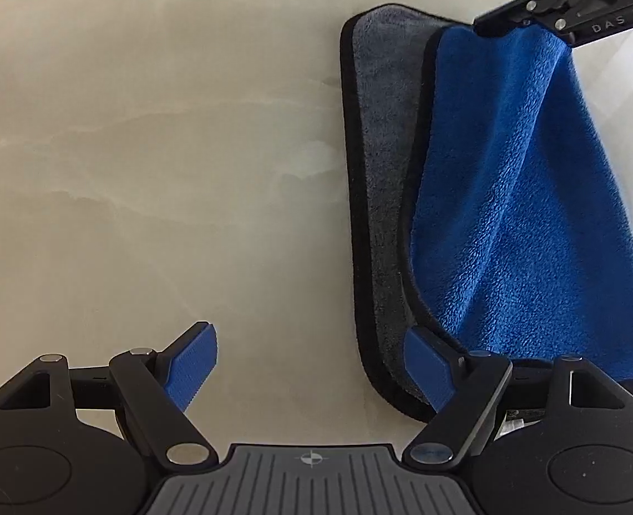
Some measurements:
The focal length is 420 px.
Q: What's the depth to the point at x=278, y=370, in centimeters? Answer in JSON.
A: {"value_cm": 16.9}
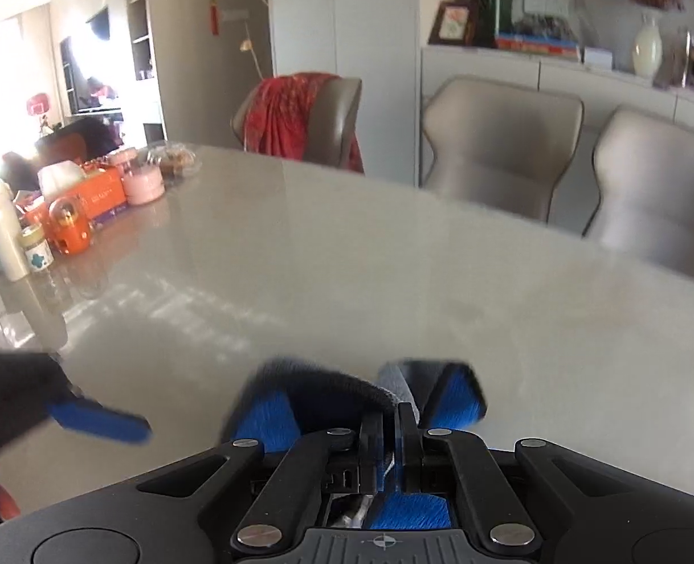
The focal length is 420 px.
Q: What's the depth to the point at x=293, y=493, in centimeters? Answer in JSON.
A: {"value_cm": 6.8}
